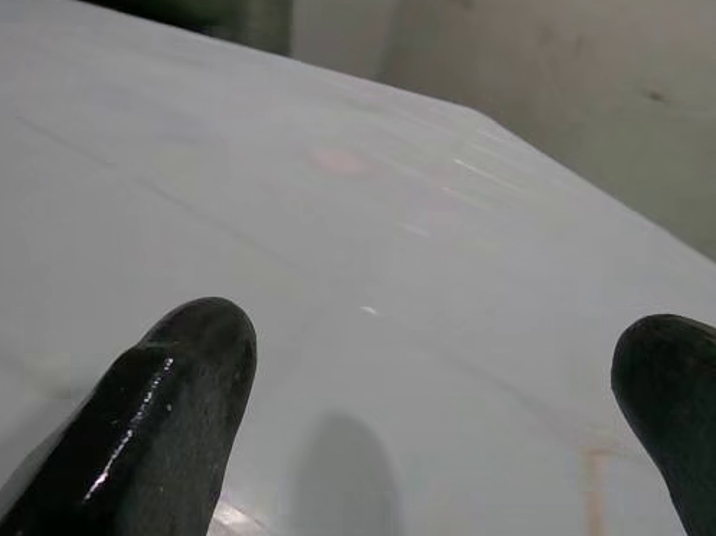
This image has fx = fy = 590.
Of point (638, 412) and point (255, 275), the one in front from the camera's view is point (638, 412).
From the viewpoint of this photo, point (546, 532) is 16.1 centimeters away.
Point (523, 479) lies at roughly 17.8 centimeters from the camera.
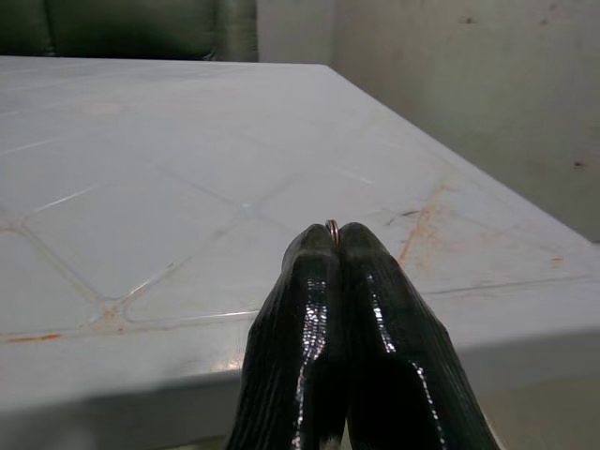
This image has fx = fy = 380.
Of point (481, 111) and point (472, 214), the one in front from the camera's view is point (472, 214).
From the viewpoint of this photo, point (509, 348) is 17.6 centimeters away.
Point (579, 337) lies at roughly 18.4 centimeters from the camera.
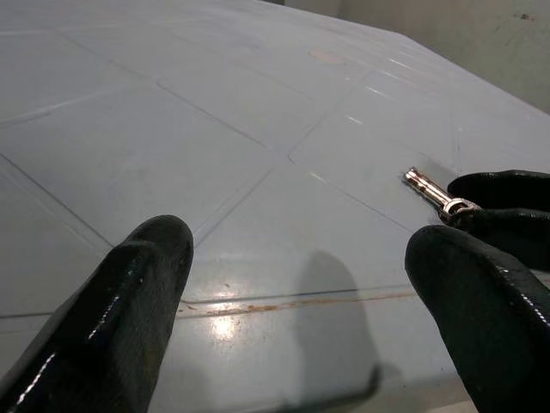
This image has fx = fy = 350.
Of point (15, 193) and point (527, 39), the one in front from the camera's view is point (15, 193).
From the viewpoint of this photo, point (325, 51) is 46.0 centimeters away.
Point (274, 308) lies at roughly 11.8 centimeters from the camera.
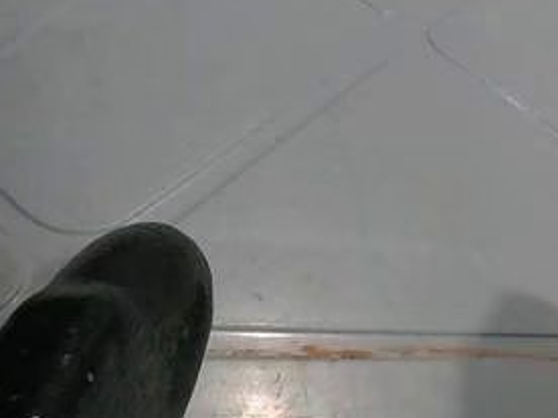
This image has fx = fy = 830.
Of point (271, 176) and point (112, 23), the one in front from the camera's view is point (271, 176).
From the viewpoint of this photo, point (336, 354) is 11.8 centimeters away.
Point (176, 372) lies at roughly 9.0 centimeters from the camera.
